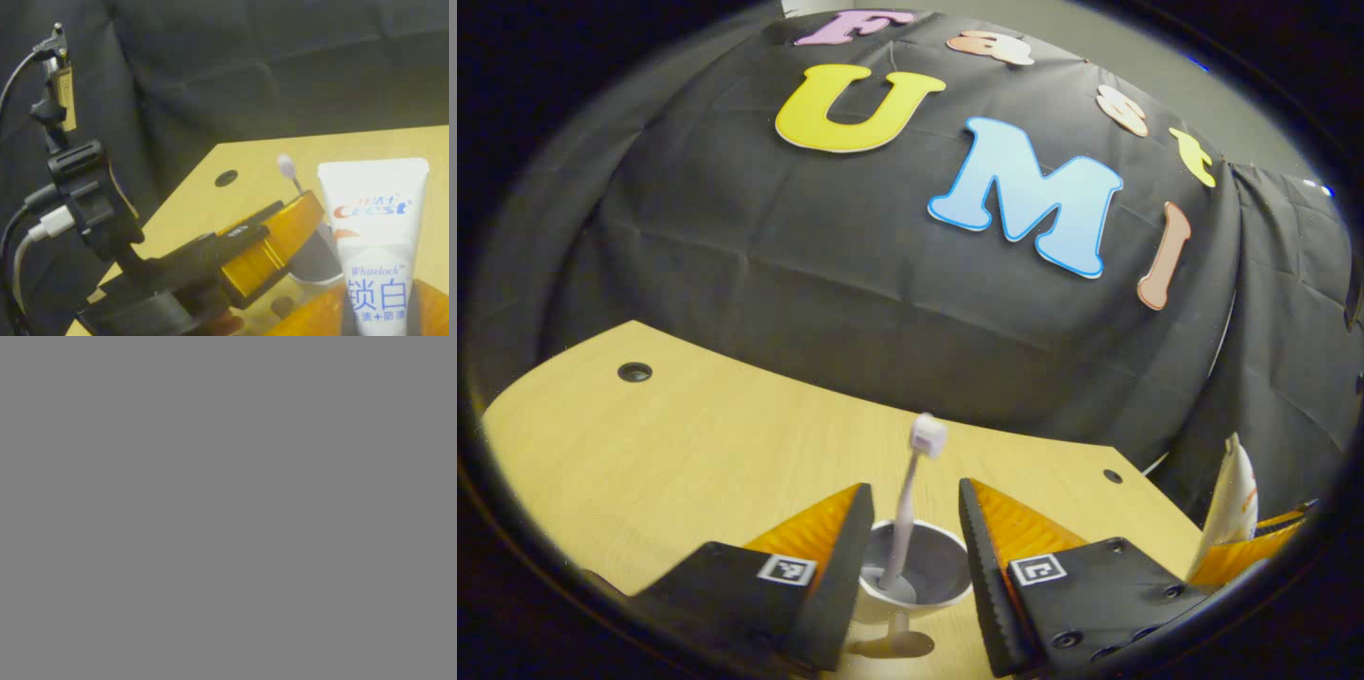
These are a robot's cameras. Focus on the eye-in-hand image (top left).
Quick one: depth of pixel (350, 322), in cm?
Roughly 10.1cm from the viewpoint.
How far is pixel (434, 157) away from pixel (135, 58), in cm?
Straight line: 90.0cm.
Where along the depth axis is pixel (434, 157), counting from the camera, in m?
0.413m, roughly.
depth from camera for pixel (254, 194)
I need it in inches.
Looks like 22.8in.
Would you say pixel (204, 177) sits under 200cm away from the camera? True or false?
True.
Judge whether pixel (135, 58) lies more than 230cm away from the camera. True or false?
False.
